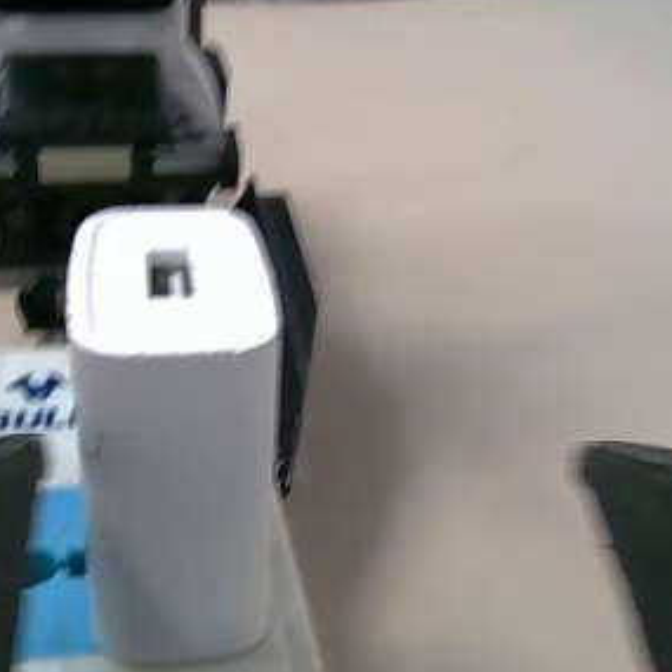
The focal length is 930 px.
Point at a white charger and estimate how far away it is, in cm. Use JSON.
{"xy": [173, 310], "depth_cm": 11.6}
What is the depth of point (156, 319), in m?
0.114
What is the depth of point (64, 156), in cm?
18.7
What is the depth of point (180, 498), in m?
0.118
